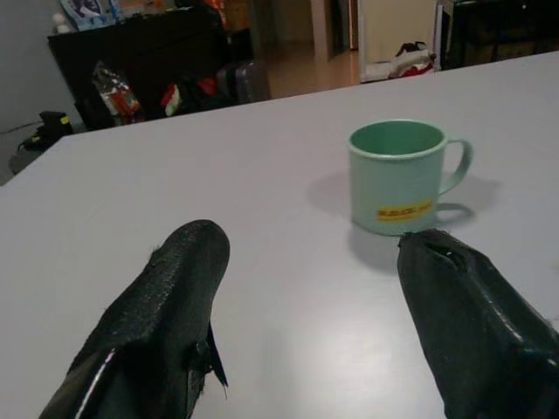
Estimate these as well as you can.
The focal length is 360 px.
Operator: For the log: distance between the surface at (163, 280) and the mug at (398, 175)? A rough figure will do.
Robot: About 10 in.
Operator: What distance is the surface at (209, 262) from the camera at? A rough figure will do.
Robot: About 3 in.
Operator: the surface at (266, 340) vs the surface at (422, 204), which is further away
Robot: The surface at (422, 204).
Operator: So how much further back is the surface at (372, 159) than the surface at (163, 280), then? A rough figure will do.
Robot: About 8 in.
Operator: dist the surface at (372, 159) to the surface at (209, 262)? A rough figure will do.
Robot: About 9 in.
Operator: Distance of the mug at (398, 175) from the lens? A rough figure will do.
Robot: About 11 in.
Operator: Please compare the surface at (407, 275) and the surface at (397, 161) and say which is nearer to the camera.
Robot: The surface at (407, 275).
